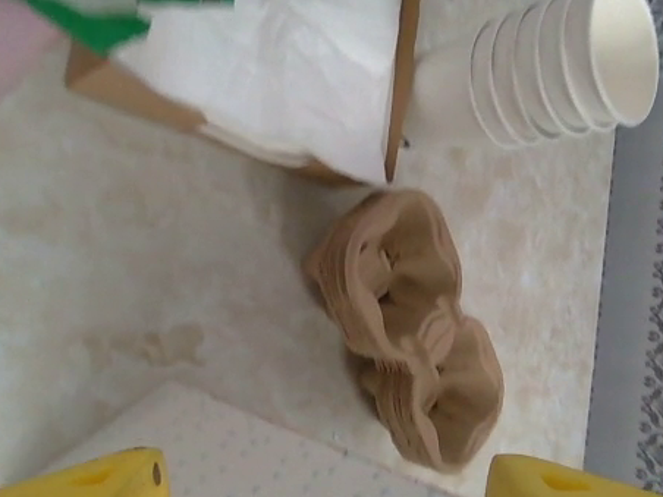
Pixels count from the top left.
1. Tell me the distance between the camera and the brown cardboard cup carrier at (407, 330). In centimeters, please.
40.3 cm
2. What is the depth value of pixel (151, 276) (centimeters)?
34.6 cm
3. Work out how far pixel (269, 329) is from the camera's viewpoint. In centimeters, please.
40.2 cm
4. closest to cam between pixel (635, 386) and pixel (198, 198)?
pixel (198, 198)
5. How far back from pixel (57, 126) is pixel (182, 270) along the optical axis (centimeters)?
4.8 cm
